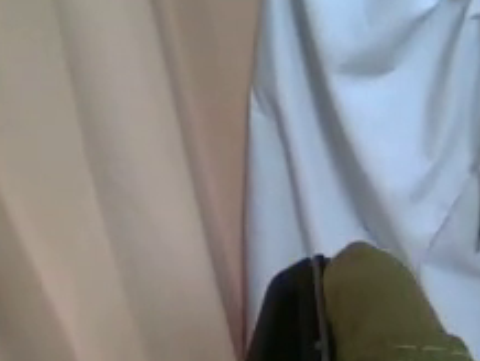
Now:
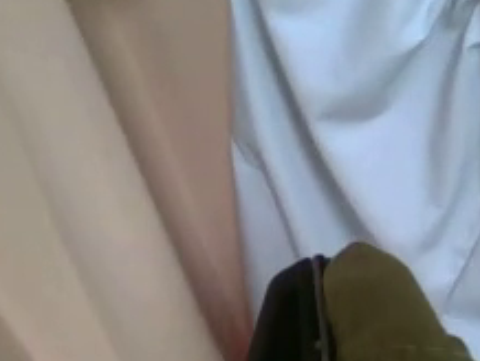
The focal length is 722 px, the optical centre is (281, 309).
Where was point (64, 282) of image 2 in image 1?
[84, 208]
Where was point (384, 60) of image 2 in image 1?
[396, 22]
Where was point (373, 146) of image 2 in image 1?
[379, 101]
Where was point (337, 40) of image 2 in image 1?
[359, 0]
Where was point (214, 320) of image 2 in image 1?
[212, 262]
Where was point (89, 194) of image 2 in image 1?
[118, 126]
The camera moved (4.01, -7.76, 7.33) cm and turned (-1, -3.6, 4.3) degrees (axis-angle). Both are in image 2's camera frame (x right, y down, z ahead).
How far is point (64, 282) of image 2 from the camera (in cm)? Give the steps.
Match in image 1: (84, 208)
Lens distortion: small
Without the rotation = (84, 208) rotated by (1, 3.6, -4.3) degrees = (124, 210)
Parallax in y = 210 − 282 = -72 px
Pixels from centre = 210 − 309 = -99 px
Depth = (focal length × move down − pixels from centre × move ahead) / parallax = (722 × (-7.76) − (-99) × 7.33) / (-72) = (-5602.72 − (-725.67)) / (-72) = -4877.05 / (-72) = 67.7 cm
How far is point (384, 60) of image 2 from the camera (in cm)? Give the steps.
Match in image 1: (396, 22)
Lens distortion: small
Without the rotation = (396, 22) rotated by (1, 3.6, -4.3) degrees = (421, -6)
Parallax in y = -6 − 60 = -66 px
Pixels from centre = -6 − 309 = -315 px
Depth = (focal length × move down − pixels from centre × move ahead) / parallax = (722 × (-7.76) − (-315) × 7.33) / (-66) = (-5602.72 − (-2308.95)) / (-66) = -3293.77 / (-66) = 49.9 cm
